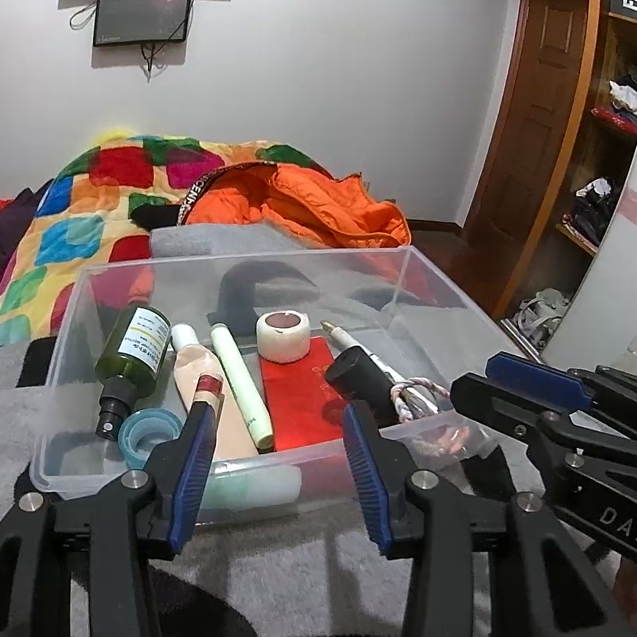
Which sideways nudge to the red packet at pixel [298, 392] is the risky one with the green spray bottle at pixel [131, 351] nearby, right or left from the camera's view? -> left
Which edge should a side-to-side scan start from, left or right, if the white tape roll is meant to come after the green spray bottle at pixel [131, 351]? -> left
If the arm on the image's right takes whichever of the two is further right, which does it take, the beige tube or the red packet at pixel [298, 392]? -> the red packet
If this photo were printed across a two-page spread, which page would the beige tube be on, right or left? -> left
